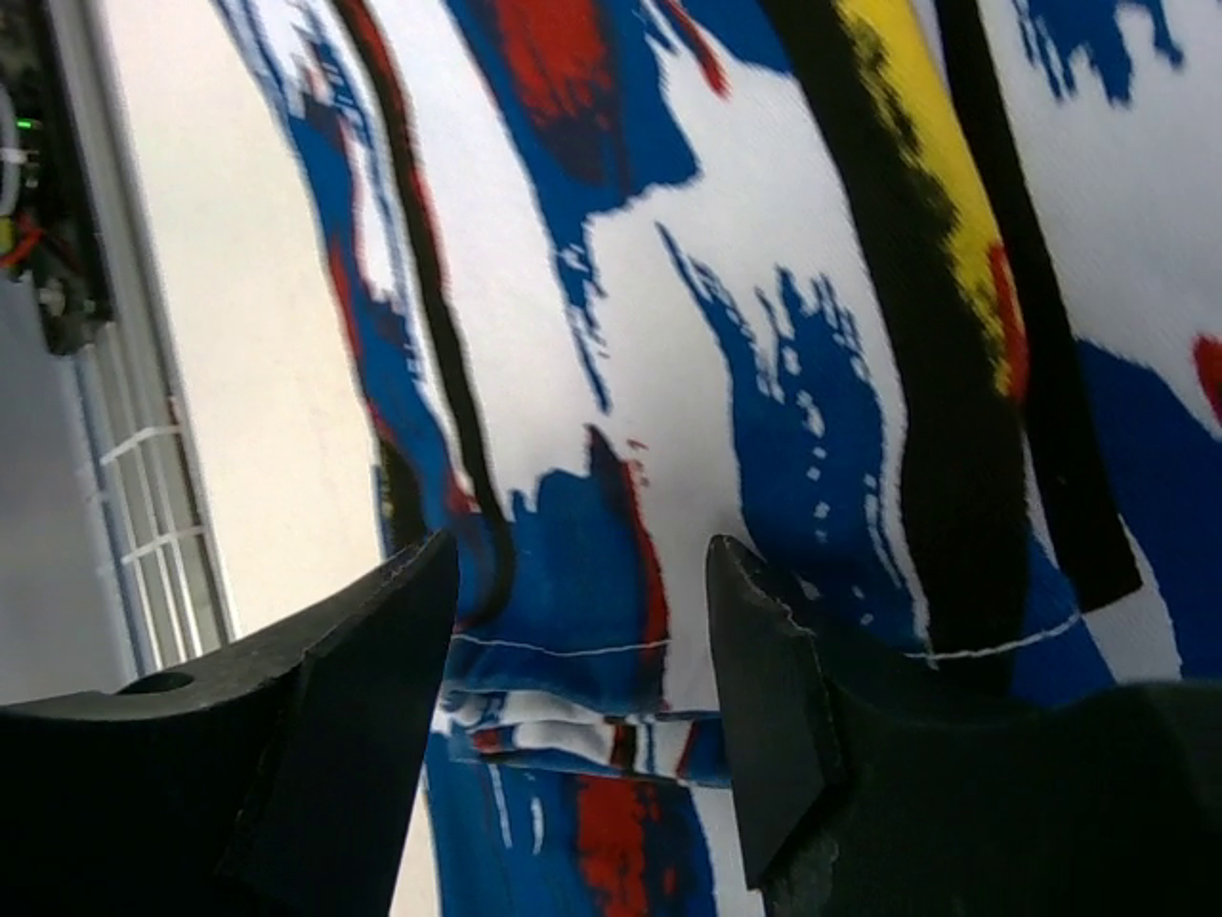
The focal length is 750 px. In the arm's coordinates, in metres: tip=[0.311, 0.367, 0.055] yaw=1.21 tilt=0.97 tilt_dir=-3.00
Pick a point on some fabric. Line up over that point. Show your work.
Fabric: pixel (676, 281)
Going straight down, the gripper lands at: (617, 526)
Gap right in the image ~ 0.016 m
Gap up in the image ~ 0.050 m
Image right, in the arm's axes = (cos(yaw), sin(yaw)) = (cos(1.21), sin(1.21)) = (0.353, 0.936)
Image up, in the arm's axes = (-sin(yaw), cos(yaw)) = (-0.936, 0.353)
Move = gap right * image right + gap up * image up = 0.016 * (0.353, 0.936) + 0.050 * (-0.936, 0.353) = (-0.041, 0.033) m
New position = tip + move = (0.311, 0.367) + (-0.041, 0.033) = (0.270, 0.400) m
Length of the move = sqrt((-0.041)**2 + 0.033**2) = 0.053 m
Lined up already (within 0.02 m)? 0.053 >= 0.02, so no
